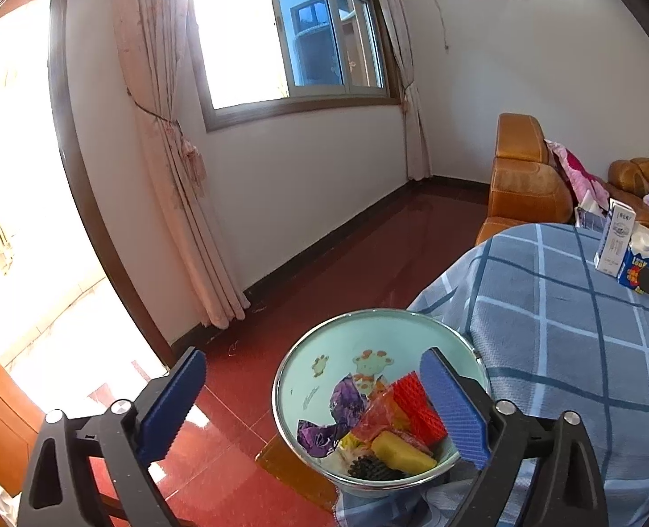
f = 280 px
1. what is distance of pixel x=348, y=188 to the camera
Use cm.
Somewhere near 177.4 centimetres.
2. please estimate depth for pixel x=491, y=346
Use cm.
24.5 centimetres or so.
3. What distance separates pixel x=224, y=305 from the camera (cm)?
About 103.5 centimetres.
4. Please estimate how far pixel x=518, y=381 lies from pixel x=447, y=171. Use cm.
Around 264.6 centimetres.
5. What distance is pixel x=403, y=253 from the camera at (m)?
Somewhere near 1.655 metres.
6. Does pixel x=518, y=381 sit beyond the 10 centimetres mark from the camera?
yes
